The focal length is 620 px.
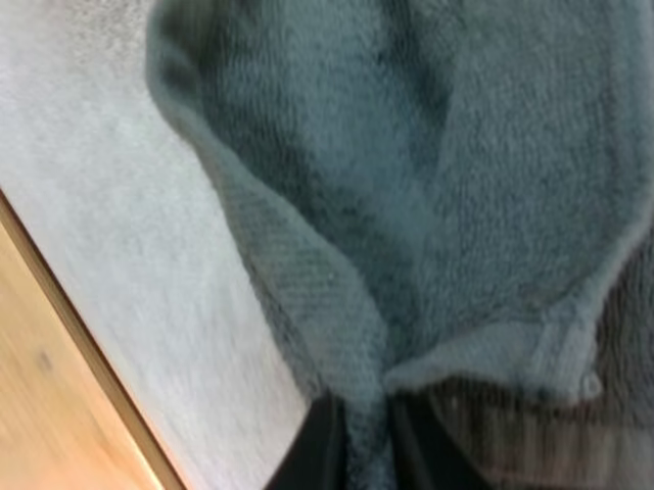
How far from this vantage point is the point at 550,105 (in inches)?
4.90

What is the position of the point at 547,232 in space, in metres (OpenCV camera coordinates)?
(0.043, -0.004, 0.125)

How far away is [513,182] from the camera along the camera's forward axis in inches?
4.96

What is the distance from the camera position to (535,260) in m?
0.126

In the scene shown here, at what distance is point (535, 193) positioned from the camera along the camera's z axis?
126mm

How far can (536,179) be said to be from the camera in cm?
12.5

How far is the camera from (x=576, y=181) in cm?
12.4

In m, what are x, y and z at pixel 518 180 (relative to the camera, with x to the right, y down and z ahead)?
(0.037, -0.015, 0.126)

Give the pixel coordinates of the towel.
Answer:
[410, 184]

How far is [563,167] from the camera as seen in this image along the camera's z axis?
124 mm

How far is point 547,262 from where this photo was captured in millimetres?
125
